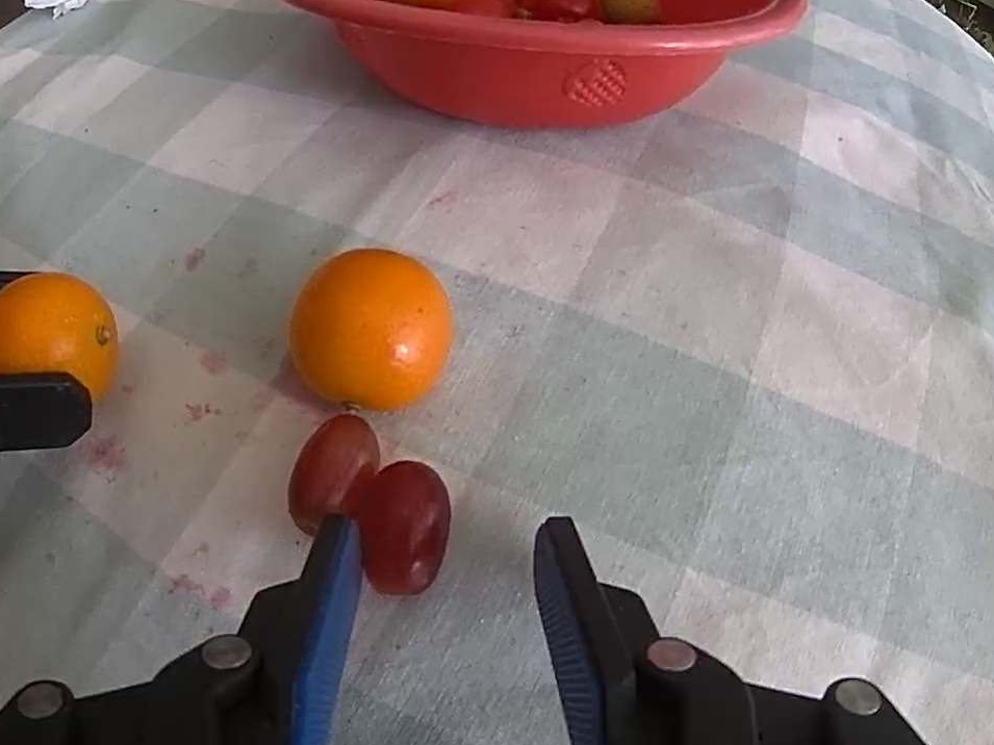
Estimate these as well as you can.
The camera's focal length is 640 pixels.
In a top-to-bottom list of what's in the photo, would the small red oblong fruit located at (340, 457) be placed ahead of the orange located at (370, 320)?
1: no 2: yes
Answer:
1
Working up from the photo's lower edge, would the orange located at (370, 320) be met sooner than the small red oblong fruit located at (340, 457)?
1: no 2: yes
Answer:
1
